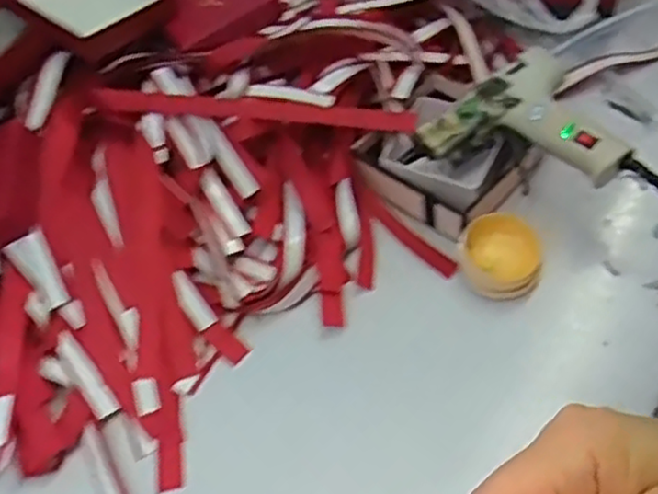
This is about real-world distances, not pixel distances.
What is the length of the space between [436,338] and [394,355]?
0.029m

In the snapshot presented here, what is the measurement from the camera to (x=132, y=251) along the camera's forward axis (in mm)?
474

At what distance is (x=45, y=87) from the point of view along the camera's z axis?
56.2 centimetres

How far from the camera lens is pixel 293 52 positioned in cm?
55.6

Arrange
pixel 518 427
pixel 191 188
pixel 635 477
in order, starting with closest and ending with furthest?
1. pixel 635 477
2. pixel 518 427
3. pixel 191 188

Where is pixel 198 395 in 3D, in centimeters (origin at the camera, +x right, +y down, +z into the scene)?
(-7.8, 9.2, 43.6)

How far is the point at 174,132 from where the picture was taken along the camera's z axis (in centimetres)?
51.0

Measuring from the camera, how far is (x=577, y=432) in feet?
0.592

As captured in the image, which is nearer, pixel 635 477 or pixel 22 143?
pixel 635 477

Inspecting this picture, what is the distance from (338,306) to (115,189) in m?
0.170

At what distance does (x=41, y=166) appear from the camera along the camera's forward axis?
50.7cm

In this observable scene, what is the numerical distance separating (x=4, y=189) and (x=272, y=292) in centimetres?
19.6

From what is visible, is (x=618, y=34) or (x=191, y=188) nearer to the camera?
(x=191, y=188)

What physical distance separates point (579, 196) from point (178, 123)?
29.3 cm

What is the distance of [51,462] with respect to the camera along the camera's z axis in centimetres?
41.9

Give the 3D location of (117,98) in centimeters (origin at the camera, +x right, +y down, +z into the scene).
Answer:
(-14.5, -10.3, 51.8)

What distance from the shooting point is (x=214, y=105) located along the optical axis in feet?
1.681

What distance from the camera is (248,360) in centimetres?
44.4

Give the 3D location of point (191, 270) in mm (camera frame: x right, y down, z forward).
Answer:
(-88, 17, 472)

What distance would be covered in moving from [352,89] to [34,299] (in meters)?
0.257

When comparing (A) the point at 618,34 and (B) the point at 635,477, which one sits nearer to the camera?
(B) the point at 635,477

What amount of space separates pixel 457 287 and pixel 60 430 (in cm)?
25.5

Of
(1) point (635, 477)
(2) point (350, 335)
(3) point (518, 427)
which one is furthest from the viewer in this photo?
(2) point (350, 335)
